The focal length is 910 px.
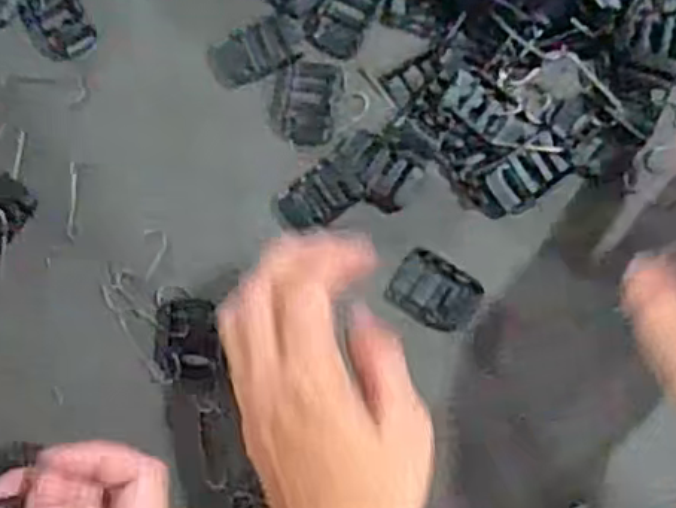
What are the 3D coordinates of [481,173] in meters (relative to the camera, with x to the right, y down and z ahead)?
(0.064, -0.036, 0.410)

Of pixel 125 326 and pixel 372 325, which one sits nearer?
pixel 372 325

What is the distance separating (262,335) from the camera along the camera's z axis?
13.96 inches

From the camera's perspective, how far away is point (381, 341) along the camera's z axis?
1.194ft

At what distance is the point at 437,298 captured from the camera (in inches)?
16.37

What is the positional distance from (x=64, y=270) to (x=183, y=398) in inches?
3.42

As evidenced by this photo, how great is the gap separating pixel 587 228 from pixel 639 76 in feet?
0.23

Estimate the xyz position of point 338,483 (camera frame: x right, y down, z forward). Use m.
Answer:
(0.000, 0.083, 0.326)

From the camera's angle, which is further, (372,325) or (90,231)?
(90,231)

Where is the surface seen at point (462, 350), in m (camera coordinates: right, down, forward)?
(0.056, 0.044, 0.413)

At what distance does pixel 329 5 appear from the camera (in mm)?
433

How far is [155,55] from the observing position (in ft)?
1.44

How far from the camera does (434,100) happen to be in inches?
16.47

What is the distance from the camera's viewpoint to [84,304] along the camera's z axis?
0.44m

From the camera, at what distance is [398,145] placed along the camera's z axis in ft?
1.38

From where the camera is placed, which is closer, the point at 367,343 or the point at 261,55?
the point at 367,343

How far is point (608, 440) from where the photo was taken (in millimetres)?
407

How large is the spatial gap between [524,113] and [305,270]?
0.428 feet

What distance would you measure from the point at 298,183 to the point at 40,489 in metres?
0.18

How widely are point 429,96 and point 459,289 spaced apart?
0.296 ft

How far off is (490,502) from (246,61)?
0.768 ft
